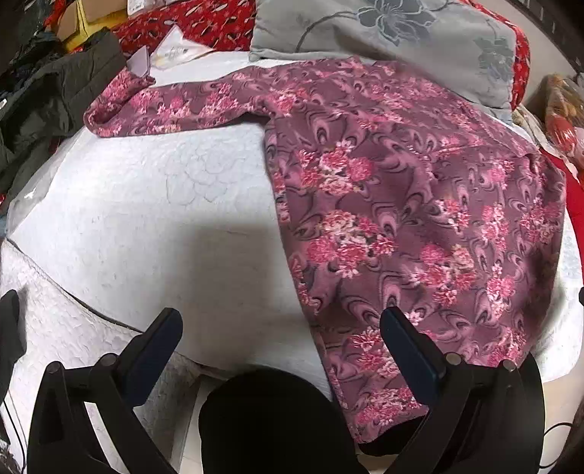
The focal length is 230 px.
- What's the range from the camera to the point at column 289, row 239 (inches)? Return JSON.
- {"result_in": 6.9}
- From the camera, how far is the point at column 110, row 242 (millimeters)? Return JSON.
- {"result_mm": 186}
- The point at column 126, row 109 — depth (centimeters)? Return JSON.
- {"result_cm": 24.3}
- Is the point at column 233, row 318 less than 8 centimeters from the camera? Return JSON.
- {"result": false}
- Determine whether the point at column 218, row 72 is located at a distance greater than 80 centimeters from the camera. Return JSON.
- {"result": false}
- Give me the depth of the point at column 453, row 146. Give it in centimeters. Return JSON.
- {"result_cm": 21.5}
